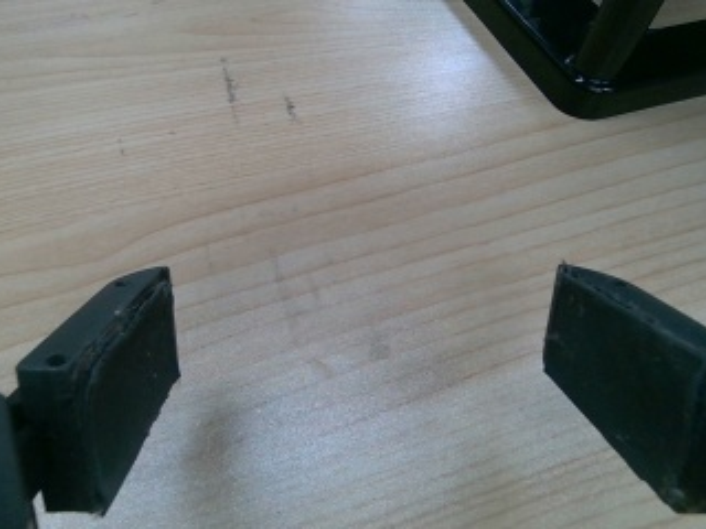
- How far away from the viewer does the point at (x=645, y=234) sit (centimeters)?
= 15.8
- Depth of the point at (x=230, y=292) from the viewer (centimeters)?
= 13.7
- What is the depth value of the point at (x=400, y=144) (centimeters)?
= 17.3
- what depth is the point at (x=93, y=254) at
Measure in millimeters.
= 141
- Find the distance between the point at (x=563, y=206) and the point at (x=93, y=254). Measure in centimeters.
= 15.0
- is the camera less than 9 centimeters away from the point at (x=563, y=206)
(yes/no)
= No.
